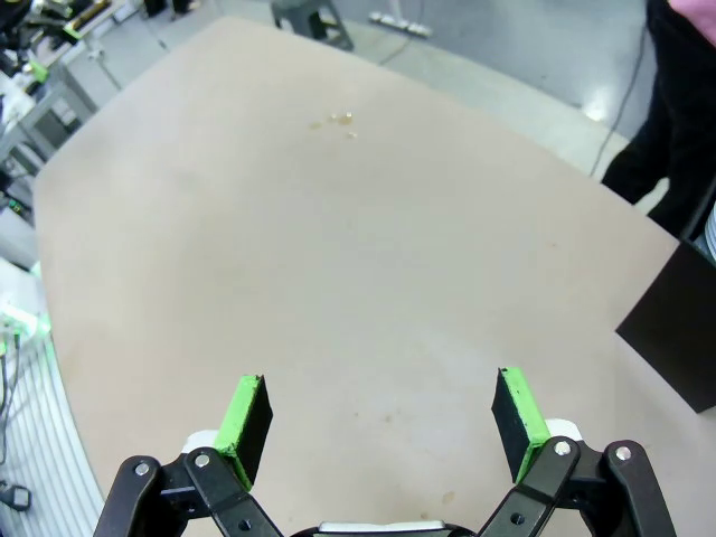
Of the spot at (194,263) and the spot at (150,383), the one with the larger depth is the spot at (194,263).
Of the spot at (83,304) and the spot at (528,486), the one with the larger depth is the spot at (83,304).
Of the spot at (270,86) and the spot at (224,288), the one with the larger depth is the spot at (270,86).
